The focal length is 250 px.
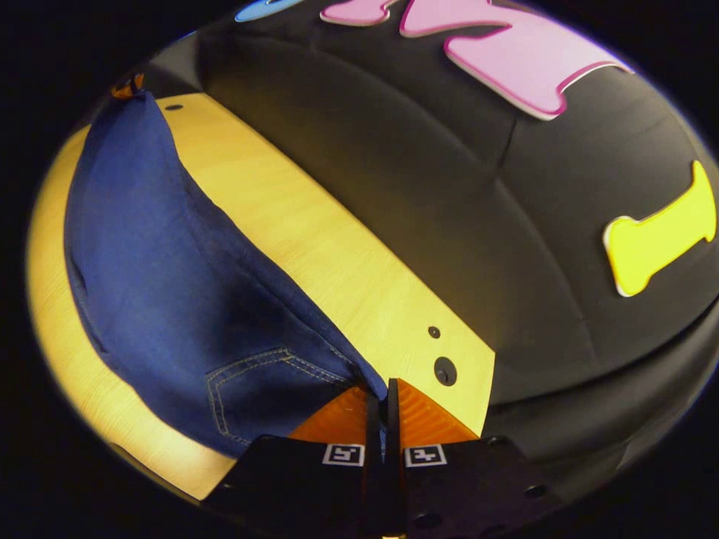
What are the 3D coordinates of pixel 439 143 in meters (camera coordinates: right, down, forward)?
(0.100, -0.188, 0.261)

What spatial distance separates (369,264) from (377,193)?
0.133 meters

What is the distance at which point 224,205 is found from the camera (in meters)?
0.291

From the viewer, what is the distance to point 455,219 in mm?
322

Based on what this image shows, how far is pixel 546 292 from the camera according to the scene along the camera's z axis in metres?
0.290

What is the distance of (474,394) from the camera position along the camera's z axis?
0.333 m

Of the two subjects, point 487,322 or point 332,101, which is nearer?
point 332,101

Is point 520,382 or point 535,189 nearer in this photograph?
point 535,189

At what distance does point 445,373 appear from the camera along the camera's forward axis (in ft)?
1.089

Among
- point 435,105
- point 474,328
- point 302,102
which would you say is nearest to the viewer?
point 435,105

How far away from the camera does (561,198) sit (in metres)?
0.210

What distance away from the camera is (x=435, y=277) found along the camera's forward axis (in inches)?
16.20

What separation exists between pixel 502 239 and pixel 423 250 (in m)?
0.134

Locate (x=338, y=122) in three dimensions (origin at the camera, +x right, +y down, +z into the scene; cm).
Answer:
(-4.0, -26.5, 31.5)

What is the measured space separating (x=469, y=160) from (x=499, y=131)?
6.3cm

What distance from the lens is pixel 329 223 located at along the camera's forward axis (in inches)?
15.32

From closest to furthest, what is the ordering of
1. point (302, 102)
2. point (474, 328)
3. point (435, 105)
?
point (435, 105), point (302, 102), point (474, 328)

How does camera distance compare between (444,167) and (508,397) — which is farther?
(508,397)

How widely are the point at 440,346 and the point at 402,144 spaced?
35.9 centimetres

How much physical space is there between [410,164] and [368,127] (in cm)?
9.1

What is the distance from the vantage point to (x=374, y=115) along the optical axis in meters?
0.277

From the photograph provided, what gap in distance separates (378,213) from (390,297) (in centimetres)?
16.2

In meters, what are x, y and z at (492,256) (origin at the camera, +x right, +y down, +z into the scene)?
(0.199, -0.024, 0.322)
